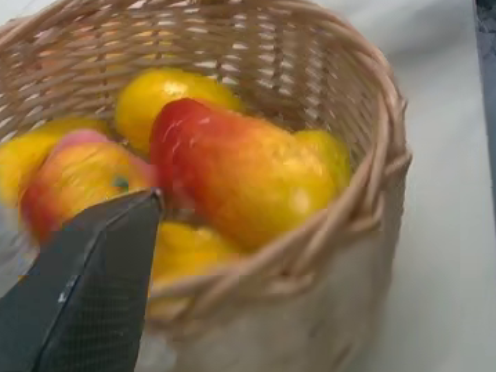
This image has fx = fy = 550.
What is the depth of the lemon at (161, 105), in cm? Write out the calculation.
Physical span ≈ 5.6 cm
Edge pixels: (115, 126), (214, 81)
Apparent span = sqrt((214 - 115)^2 + (126 - 81)^2) = 109 px
Distance from the camera = focal length * physical span / apparent span = 550 * 5.6 / 109 = 28.3 cm
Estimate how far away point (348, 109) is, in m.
0.27
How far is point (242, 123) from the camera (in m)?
0.22
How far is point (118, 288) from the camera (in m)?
0.08
